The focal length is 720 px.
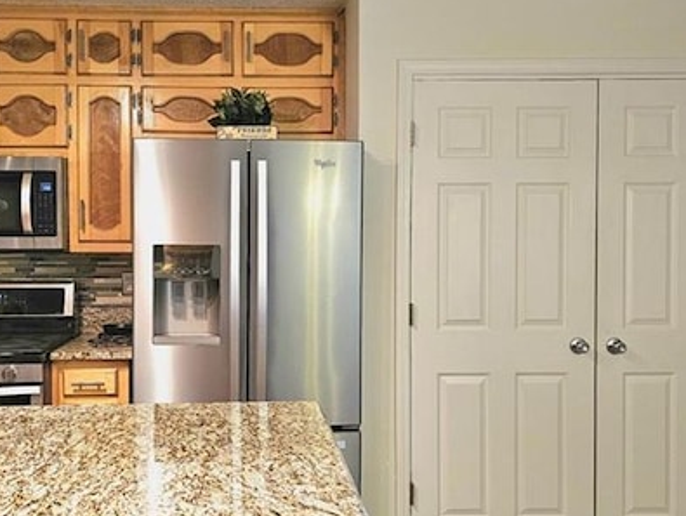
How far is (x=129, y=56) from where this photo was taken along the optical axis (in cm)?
326

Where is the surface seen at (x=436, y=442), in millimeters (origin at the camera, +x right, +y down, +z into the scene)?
(391, 777, 3070)

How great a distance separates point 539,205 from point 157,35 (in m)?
1.87

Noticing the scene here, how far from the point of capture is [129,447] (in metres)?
1.42

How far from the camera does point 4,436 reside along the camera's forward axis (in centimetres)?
148

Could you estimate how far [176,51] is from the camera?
10.8ft

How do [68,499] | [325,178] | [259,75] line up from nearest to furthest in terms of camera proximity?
1. [68,499]
2. [325,178]
3. [259,75]

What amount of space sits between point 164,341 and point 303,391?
58 centimetres

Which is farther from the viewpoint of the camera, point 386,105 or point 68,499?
point 386,105

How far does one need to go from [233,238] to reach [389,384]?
0.92m

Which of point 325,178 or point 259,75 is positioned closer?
point 325,178

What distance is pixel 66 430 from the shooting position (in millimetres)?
1539

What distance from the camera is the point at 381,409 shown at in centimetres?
305

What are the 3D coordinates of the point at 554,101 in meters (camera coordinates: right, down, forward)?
(0.88, -0.65, 3.09)

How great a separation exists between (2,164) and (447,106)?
198cm

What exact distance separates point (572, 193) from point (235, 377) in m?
1.59

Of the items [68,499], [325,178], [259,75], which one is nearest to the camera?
[68,499]

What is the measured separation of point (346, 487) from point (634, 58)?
255 cm

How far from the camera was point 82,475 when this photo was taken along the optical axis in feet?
4.02

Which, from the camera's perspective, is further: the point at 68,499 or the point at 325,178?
the point at 325,178

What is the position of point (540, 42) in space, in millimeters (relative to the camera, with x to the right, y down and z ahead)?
(818, -897, 3095)

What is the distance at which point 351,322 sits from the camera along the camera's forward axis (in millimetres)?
2835

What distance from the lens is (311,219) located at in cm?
280
